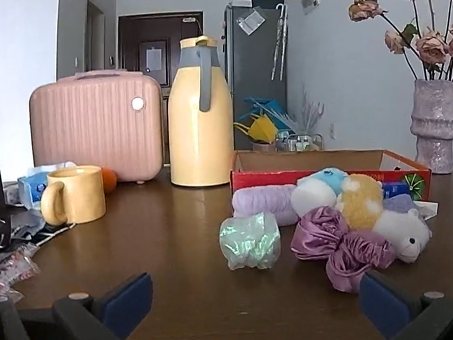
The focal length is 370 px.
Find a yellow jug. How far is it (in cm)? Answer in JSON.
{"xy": [201, 116], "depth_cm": 71.7}
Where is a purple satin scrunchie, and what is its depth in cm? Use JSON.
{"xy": [337, 245], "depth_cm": 37.7}
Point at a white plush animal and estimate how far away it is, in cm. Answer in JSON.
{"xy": [406, 233], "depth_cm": 38.9}
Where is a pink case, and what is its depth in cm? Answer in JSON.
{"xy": [95, 124], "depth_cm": 71.9}
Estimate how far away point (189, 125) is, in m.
0.721
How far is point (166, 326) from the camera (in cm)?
28.6
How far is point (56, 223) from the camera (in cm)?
48.8
